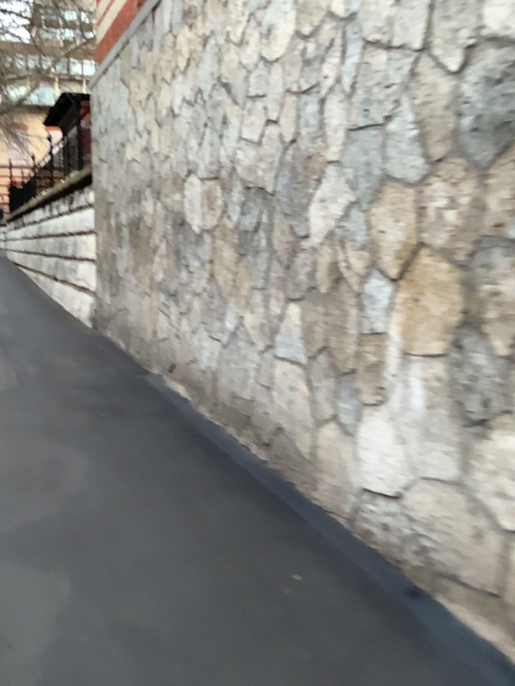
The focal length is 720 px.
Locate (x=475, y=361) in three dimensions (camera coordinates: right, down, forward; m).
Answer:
(0.81, 0.07, 2.70)

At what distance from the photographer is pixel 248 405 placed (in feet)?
16.3

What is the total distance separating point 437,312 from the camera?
2910mm

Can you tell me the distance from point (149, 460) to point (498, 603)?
2.67 metres

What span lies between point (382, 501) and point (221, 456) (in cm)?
169

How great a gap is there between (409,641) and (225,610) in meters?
0.73

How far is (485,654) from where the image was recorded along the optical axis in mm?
2606

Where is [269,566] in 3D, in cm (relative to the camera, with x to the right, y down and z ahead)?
(5, 101, 332)

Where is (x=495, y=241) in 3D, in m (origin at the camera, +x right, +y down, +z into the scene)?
(0.84, -0.36, 2.54)

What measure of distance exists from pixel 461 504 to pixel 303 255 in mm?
1677

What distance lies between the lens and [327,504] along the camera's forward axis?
3956mm

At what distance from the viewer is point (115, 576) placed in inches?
128

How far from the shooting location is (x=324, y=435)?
3946mm

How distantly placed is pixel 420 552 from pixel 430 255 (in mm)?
1256

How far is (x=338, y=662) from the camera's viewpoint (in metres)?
2.59

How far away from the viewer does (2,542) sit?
11.9 feet

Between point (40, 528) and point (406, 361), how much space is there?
206 centimetres

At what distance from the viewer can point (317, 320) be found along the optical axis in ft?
12.9
